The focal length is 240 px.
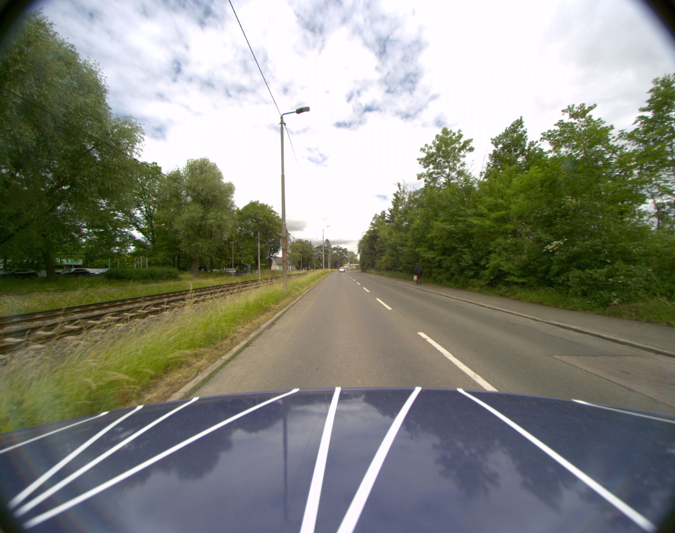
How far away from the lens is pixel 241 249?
48.0 metres

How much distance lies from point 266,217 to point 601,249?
163 feet

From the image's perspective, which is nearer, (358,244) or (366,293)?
(366,293)

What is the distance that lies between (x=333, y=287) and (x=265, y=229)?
35.2 m

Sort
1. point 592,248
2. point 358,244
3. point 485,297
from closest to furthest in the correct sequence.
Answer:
point 592,248
point 485,297
point 358,244

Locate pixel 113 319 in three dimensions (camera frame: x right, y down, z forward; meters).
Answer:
(-8.50, 1.92, 8.92)

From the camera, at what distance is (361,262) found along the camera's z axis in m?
71.2

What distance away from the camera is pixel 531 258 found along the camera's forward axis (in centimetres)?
983

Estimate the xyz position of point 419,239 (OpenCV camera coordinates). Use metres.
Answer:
(8.53, -3.17, 24.92)

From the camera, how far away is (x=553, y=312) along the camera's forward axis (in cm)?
771

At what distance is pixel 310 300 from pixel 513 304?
8.62 meters

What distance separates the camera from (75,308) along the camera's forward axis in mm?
12691

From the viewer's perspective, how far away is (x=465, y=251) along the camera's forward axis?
13.3 m

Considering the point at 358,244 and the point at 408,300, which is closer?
the point at 408,300

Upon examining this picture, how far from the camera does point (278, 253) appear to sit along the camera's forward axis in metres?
65.2

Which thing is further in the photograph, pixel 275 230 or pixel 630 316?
pixel 275 230

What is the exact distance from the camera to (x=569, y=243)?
7.92 meters

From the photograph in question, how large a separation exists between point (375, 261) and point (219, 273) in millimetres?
31588

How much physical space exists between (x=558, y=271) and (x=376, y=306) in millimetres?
6259

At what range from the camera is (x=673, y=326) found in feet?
17.7

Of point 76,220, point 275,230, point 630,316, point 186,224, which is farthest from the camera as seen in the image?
point 275,230

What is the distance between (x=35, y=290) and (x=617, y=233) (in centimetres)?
3061

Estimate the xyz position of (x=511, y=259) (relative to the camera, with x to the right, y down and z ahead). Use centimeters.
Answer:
(774, -41, 1063)
